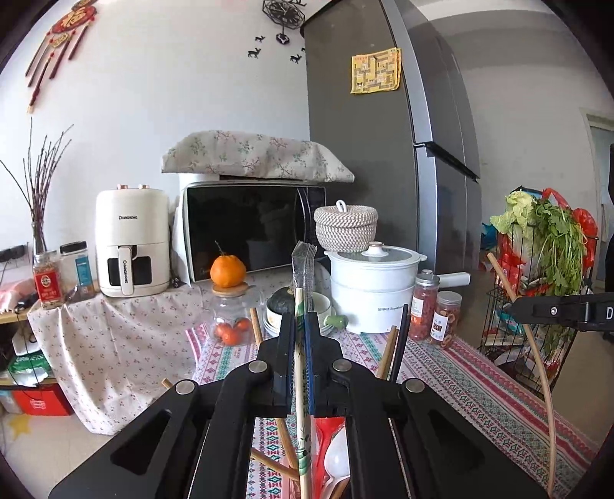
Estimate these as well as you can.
(1) Where in the image can you see the white electric pot? If something is missing from the image, reply "NOT_FOUND".
Solution: (x=374, y=288)
(2) Is point (x=465, y=371) in front of point (x=141, y=238), as seen from the camera?
Solution: yep
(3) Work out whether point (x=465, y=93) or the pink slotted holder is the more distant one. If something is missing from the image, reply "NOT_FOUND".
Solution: NOT_FOUND
(4) Next, the distance between the cloth-draped microwave seen at (x=253, y=227) and point (x=460, y=169). A rough figure will do. If something is missing from the image, reply "NOT_FOUND".
Solution: 36 inches
(5) I'd like the distance from the camera to point (x=493, y=340). A rough figure will do.
Solution: 18 inches
